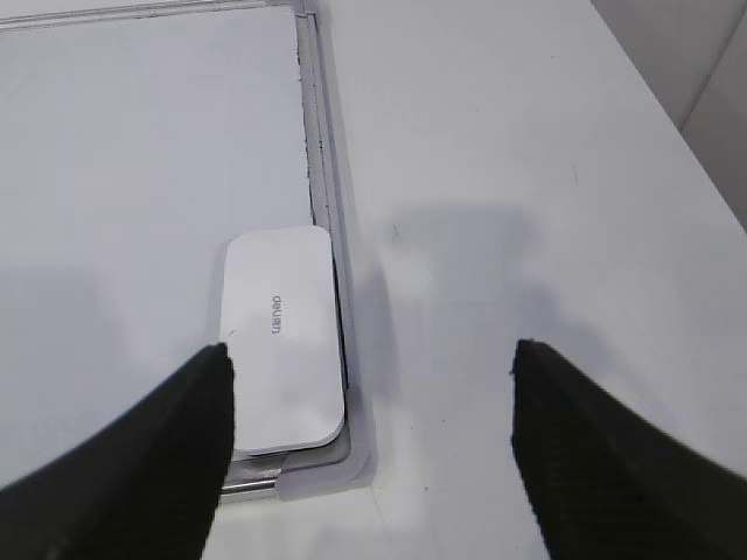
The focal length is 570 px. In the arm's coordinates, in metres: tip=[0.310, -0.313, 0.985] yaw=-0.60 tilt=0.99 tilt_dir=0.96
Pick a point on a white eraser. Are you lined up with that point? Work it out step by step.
White eraser: pixel (283, 336)
Spot straight below the gripper: (358, 518)
Gap right in the picture ~ -0.038 m
Gap up in the picture ~ 0.078 m
Picture right, in the arm's axes = (cos(yaw), sin(yaw)) = (cos(-0.60), sin(-0.60)) = (0.825, -0.565)
Picture up, in the arm's axes = (-sin(yaw), cos(yaw)) = (0.565, 0.825)
Move = gap right * picture right + gap up * picture up = -0.038 * (0.825, -0.565) + 0.078 * (0.565, 0.825) = (0.013, 0.086) m
Goal = tip + move = (0.310, -0.313) + (0.013, 0.086) = (0.323, -0.227) m
Distance to move = sqrt(0.013**2 + 0.086**2) = 0.087 m
Lined up (within 0.02 m)? 0.087 >= 0.02, so no
